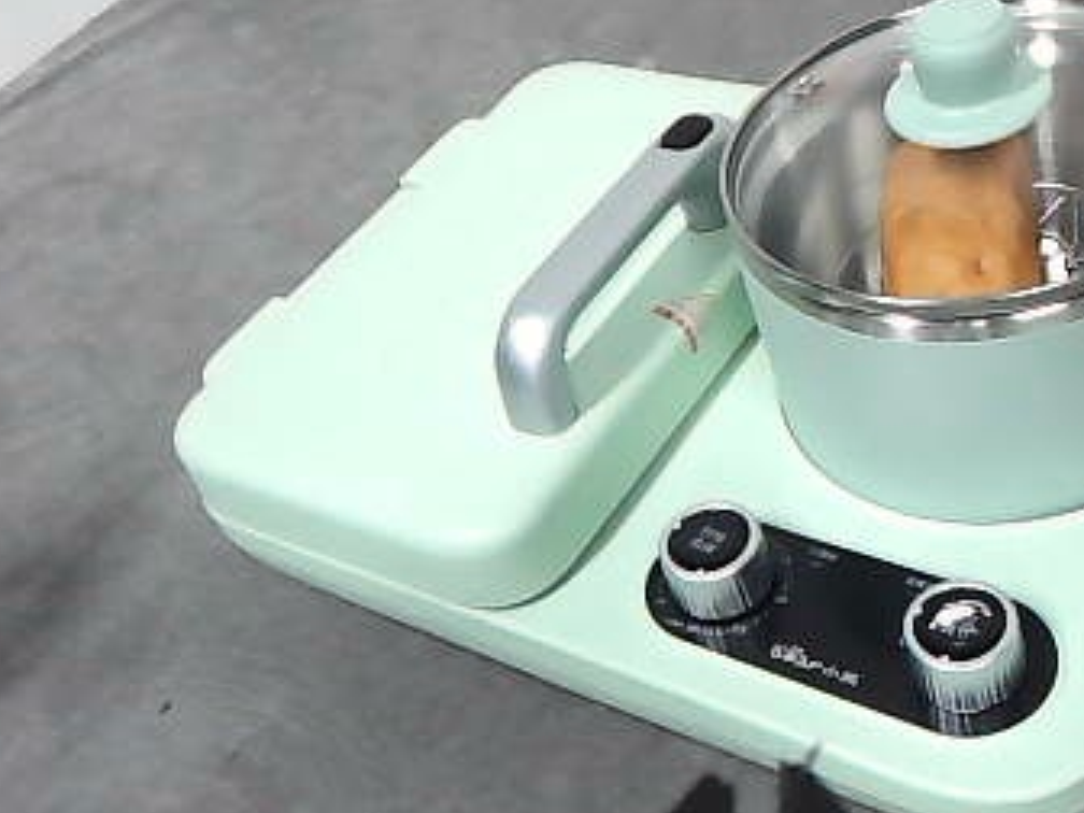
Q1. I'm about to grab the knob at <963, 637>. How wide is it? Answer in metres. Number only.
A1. 0.032

